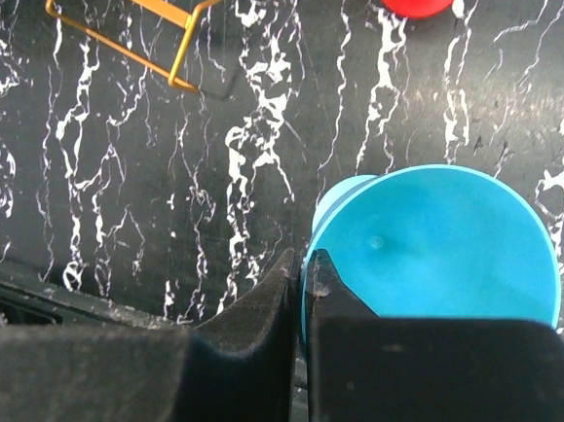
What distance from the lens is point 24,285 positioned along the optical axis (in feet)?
1.813

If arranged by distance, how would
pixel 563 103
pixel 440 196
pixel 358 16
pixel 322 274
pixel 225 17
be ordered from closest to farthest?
pixel 322 274, pixel 440 196, pixel 563 103, pixel 358 16, pixel 225 17

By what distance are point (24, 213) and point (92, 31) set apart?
0.233 m

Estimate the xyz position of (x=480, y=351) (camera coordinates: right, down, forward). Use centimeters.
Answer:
(1.5, 1.1, 3.1)

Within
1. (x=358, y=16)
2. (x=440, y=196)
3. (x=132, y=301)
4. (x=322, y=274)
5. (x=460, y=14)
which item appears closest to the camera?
(x=322, y=274)

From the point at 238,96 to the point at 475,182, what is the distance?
303mm

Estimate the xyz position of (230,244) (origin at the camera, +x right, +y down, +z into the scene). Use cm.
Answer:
(-5.0, 3.3, 42.9)

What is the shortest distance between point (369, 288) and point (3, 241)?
0.533 m

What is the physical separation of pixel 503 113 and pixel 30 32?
1.627ft

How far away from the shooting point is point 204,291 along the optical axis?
449mm

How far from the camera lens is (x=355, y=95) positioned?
359 mm

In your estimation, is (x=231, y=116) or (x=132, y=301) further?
(x=132, y=301)

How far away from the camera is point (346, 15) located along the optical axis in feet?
1.156

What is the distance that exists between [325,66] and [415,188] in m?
0.237

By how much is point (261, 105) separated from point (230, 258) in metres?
0.153

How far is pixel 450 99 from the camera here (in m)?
0.329

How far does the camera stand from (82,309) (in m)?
0.521

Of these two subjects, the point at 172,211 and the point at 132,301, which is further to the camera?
the point at 132,301

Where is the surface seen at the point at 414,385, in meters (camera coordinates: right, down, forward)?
(0.010, 0.013, 0.030)

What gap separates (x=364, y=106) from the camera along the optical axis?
0.357m

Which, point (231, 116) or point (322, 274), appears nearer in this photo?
point (322, 274)

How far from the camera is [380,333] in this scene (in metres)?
0.033

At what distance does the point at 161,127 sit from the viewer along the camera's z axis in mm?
441
